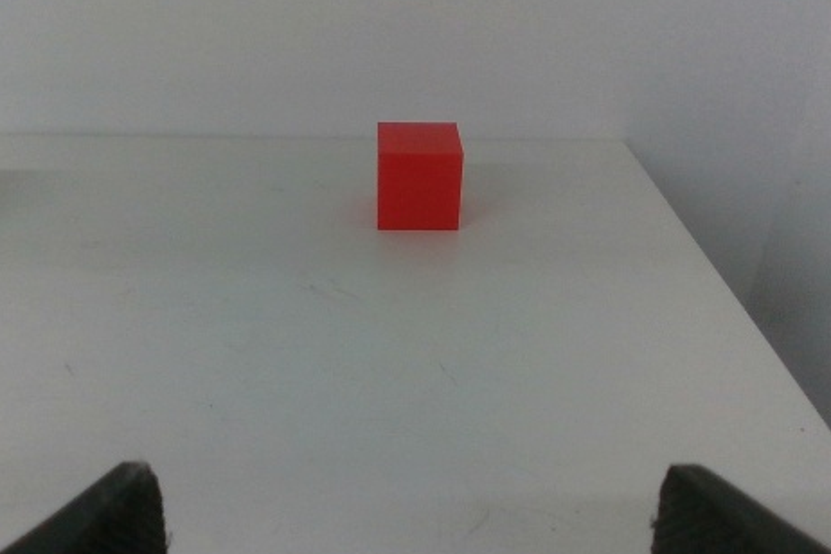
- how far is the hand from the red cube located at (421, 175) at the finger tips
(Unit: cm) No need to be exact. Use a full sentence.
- Distance from the claw tips to the red cube located at (421, 175) is estimated at 37 centimeters.
